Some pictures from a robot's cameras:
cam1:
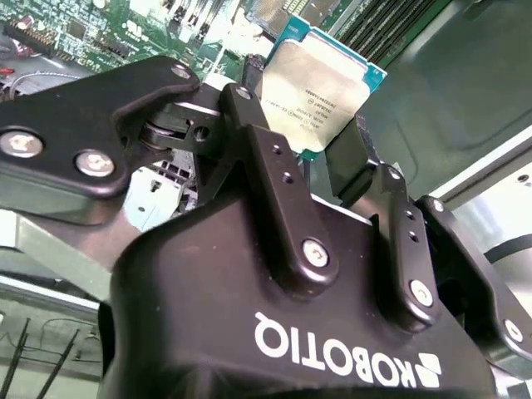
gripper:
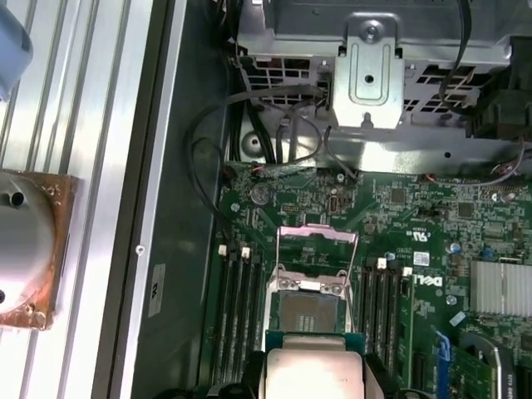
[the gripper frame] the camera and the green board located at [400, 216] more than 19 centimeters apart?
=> yes
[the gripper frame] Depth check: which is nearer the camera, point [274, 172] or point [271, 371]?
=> The nearer one is point [271, 371].
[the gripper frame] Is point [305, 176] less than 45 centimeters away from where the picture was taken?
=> yes
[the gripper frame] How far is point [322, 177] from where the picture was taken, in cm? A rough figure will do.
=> Depth: 32 centimeters.
